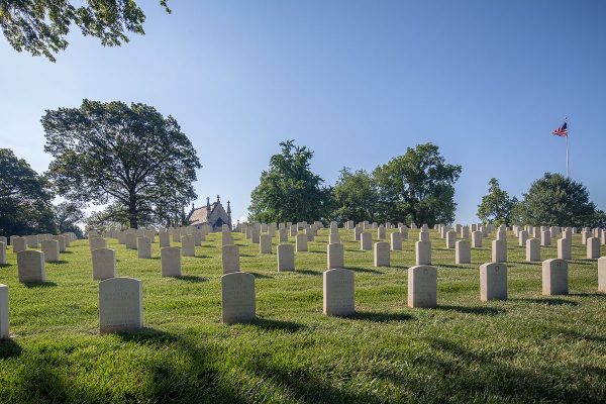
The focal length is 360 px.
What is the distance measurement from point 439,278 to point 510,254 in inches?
302

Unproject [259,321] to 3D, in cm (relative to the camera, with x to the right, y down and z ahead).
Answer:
(-71, 194, 589)

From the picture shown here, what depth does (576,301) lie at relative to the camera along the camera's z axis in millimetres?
7289

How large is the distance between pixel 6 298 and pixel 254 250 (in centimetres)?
1190

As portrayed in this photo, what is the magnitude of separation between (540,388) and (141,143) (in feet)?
129

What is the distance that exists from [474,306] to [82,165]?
3722 cm

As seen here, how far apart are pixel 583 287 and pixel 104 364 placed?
1030 cm

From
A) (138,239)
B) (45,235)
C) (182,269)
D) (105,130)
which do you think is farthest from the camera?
(105,130)

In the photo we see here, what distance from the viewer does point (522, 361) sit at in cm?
432

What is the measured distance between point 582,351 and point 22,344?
23.4ft

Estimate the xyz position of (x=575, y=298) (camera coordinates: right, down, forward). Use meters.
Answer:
(5.68, 2.01, 7.59)

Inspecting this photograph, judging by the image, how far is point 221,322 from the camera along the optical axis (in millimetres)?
5969

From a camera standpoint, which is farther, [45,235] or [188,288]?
[45,235]

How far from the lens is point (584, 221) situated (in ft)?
139

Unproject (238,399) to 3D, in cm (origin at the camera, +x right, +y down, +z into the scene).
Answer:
(-60, 185, 341)

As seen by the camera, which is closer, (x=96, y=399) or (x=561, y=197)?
(x=96, y=399)

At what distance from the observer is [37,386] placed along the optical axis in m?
3.45

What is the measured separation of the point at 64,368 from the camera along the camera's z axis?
386 centimetres

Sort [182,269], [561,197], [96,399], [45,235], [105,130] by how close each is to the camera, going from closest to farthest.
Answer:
[96,399] → [182,269] → [45,235] → [105,130] → [561,197]

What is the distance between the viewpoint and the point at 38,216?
35.1 m

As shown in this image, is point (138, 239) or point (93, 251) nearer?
point (93, 251)

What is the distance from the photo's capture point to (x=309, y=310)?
22.3 ft

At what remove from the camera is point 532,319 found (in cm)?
593
